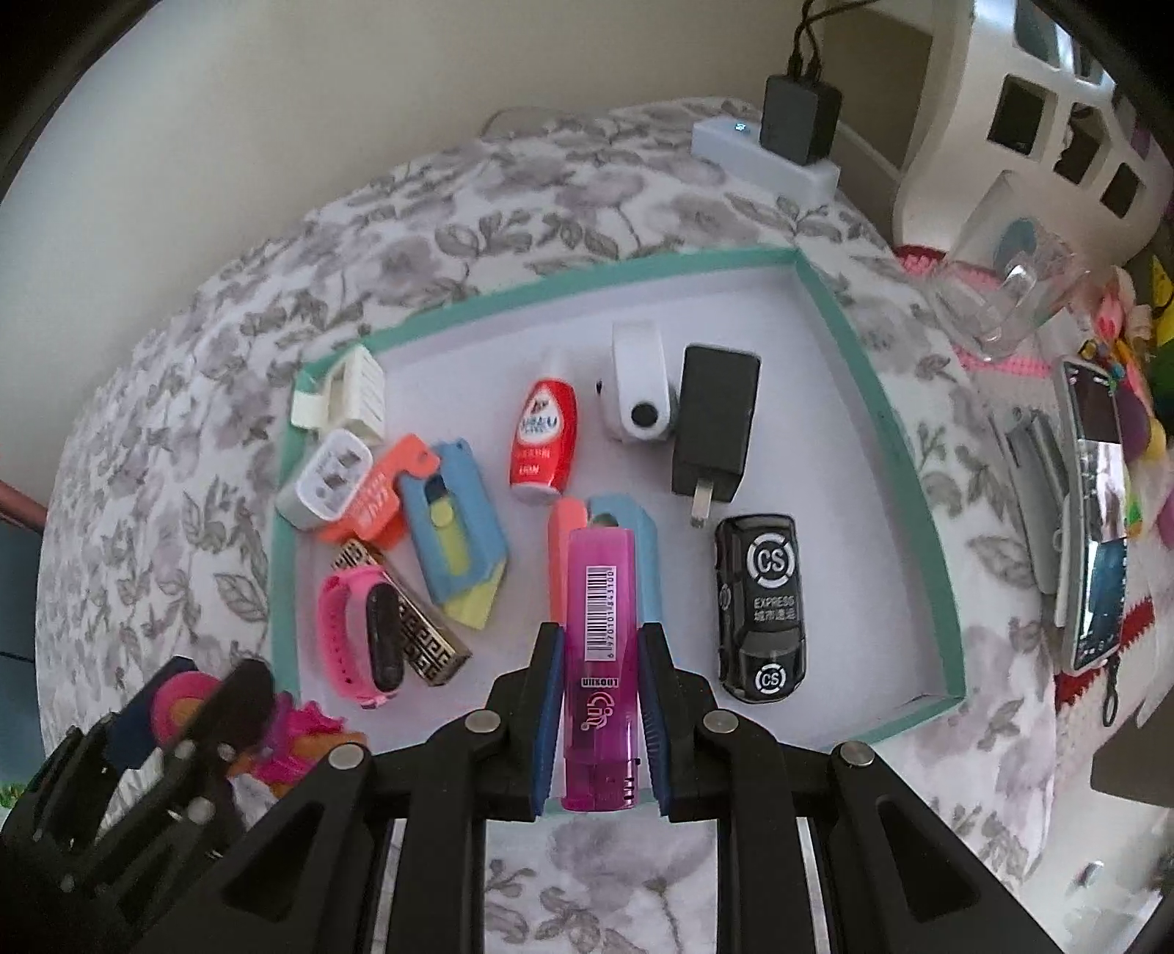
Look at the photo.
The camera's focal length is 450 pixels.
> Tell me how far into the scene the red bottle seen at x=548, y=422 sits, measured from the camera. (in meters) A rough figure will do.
0.19 m
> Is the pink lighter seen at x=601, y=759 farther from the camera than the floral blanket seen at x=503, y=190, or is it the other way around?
The floral blanket
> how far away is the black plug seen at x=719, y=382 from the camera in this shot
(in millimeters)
160 mm
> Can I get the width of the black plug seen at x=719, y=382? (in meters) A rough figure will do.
0.03 m
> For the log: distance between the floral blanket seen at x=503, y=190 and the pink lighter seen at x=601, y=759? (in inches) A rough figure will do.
15 in
